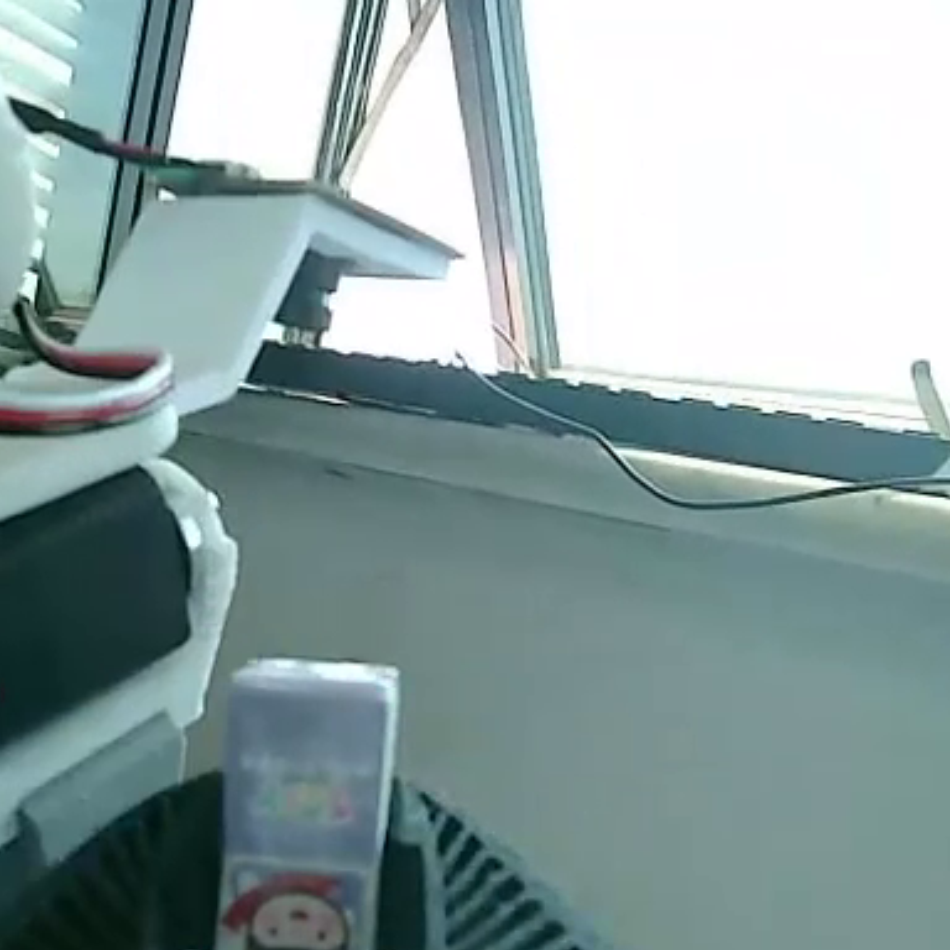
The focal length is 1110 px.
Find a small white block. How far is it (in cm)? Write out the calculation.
Location: (308, 820)
Opposite edges: (219, 921), (375, 931)
Size in pixels = sqrt((375 - 219)^2 + (931 - 921)^2) = 156 px
Actual size ≈ 1.6 cm
Distance from the camera = focal length * actual size / size in pixels = 1110 * 1.6 / 156 = 11.4 cm
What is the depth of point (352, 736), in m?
0.112
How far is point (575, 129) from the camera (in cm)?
89.4
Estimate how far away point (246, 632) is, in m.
0.671
